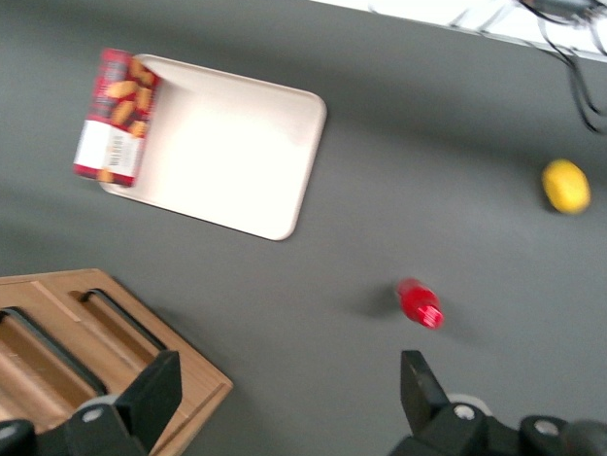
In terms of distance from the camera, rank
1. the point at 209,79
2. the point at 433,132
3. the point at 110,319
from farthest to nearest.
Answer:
the point at 209,79
the point at 433,132
the point at 110,319

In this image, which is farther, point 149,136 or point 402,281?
point 149,136

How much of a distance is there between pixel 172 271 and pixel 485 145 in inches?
23.76

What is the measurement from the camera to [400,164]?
2.133ft

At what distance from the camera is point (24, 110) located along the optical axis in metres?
0.743

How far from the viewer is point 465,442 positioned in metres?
0.082

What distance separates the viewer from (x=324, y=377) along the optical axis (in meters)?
0.667

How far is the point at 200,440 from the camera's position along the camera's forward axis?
0.695 metres

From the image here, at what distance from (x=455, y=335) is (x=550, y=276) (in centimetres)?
18.8

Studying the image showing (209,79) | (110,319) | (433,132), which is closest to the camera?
(110,319)

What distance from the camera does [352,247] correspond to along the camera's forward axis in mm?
661

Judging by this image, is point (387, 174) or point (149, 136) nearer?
point (387, 174)

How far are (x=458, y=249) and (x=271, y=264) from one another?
1.080 feet

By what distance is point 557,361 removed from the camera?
61.6 cm

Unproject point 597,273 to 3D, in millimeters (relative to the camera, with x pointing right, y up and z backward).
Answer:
(491, -76, -609)

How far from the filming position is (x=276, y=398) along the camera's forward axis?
2.224 ft

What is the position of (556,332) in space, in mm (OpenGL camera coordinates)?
(427, -175, -616)

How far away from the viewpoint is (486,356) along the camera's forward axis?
63.1 cm

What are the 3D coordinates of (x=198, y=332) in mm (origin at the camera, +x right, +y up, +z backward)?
(-195, -193, -697)

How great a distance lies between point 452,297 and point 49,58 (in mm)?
884

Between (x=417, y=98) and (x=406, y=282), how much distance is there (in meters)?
0.319

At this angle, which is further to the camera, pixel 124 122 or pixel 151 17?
pixel 151 17

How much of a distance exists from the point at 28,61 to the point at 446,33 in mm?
796
